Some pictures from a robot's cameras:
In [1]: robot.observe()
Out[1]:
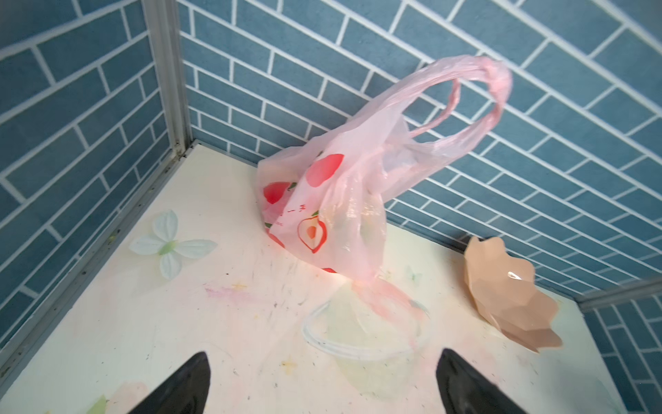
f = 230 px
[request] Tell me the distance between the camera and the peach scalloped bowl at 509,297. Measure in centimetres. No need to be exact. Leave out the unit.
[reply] 60
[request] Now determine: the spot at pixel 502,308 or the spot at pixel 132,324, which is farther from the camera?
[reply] spot at pixel 502,308
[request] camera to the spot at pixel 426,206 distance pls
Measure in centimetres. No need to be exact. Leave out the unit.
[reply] 57
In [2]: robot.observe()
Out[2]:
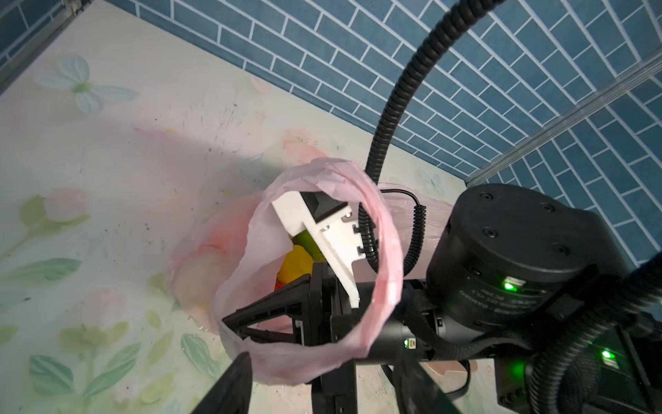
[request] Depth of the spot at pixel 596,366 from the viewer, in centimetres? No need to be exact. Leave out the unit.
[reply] 12
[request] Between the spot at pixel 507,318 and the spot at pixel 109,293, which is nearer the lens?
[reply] spot at pixel 507,318
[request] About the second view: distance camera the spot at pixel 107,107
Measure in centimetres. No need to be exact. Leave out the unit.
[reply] 37
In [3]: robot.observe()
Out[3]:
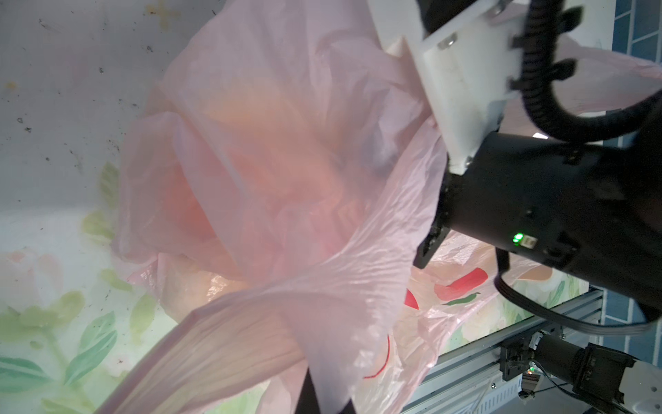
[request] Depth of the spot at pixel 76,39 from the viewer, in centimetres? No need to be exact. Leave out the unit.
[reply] 17
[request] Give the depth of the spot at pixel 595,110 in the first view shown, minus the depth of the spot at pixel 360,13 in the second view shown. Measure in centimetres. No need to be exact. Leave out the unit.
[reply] -14
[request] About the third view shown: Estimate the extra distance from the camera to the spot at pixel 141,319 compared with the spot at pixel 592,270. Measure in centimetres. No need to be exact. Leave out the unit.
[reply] 12
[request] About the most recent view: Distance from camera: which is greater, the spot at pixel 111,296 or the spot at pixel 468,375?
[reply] spot at pixel 468,375
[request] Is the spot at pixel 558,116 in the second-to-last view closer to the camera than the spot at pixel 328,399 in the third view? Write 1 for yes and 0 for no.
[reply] 0
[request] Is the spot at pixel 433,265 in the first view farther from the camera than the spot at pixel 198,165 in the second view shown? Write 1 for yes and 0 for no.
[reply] 1
